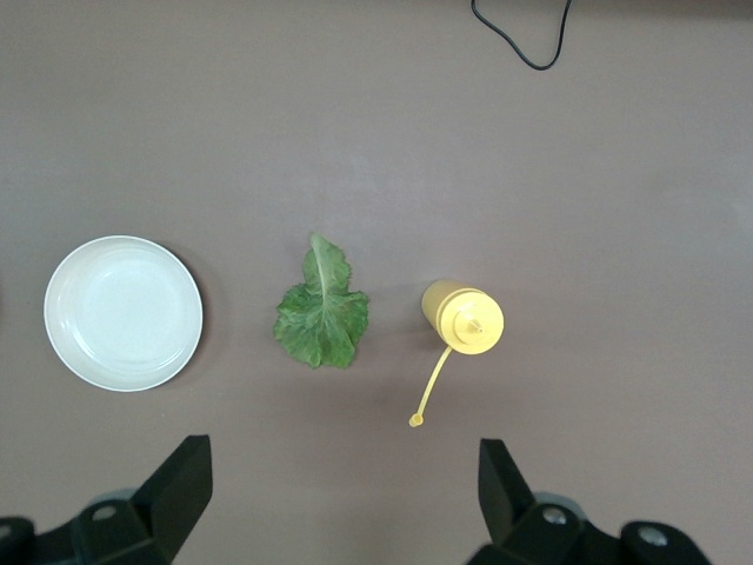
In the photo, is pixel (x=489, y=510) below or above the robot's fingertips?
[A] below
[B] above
A
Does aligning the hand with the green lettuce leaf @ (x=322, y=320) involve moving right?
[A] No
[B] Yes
A
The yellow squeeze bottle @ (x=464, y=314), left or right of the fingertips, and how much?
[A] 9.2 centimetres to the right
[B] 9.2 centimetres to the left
A
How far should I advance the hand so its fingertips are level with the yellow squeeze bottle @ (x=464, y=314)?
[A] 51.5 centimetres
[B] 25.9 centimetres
B
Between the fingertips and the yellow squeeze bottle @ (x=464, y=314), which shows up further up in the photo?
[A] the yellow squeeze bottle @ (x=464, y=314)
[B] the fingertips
A
